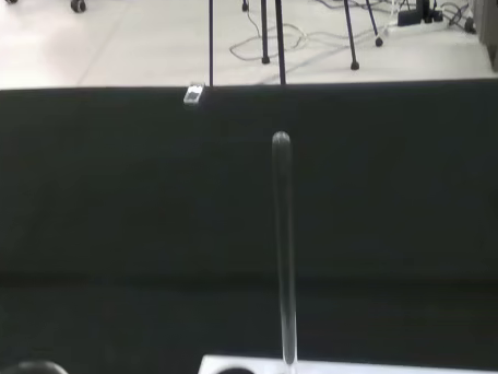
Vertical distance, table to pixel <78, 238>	0.0 centimeters
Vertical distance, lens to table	40.7 centimeters
